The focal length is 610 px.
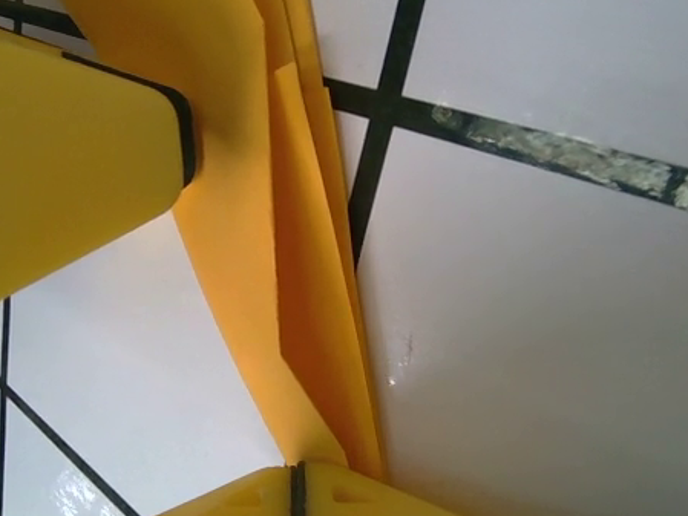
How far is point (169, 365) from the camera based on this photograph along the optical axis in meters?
0.117

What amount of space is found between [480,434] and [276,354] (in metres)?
0.033

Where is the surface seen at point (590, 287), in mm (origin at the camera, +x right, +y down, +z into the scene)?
(28, 3, 71)

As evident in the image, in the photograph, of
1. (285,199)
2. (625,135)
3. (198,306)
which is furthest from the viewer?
(198,306)

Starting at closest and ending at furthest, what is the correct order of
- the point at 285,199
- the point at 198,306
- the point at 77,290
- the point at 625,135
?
the point at 625,135 → the point at 285,199 → the point at 198,306 → the point at 77,290

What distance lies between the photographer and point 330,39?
0.282 ft

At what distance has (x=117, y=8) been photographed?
0.104 metres

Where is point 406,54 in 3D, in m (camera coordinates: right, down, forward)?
(0.008, -0.026, 0.080)

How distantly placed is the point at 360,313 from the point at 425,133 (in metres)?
0.027

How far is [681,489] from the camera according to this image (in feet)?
0.225

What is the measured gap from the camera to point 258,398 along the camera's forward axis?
9.9 cm

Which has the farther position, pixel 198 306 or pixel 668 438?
pixel 198 306

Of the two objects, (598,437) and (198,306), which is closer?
(598,437)

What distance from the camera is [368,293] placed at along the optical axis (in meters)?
0.088

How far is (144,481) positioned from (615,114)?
0.375 ft

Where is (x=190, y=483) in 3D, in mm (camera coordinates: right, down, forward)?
(-31, 45, 118)

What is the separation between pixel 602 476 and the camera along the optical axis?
2.88 inches

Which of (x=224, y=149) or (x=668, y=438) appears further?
(x=224, y=149)

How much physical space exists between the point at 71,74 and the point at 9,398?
0.132 m

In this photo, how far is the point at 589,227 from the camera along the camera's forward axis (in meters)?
0.070

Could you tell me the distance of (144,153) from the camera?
0.244ft

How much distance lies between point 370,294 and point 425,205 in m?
0.016
